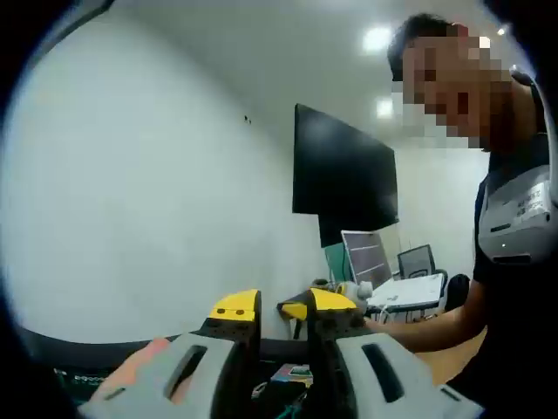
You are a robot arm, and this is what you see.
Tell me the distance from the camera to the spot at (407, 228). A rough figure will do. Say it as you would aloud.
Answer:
two hundred six centimetres
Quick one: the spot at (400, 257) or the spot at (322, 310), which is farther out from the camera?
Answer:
the spot at (400, 257)
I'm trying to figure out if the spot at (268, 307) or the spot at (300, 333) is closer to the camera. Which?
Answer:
the spot at (268, 307)
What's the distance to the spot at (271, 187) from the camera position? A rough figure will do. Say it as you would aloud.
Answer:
one hundred fifty-five centimetres
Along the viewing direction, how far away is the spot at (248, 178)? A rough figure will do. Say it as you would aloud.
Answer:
one hundred twenty-six centimetres
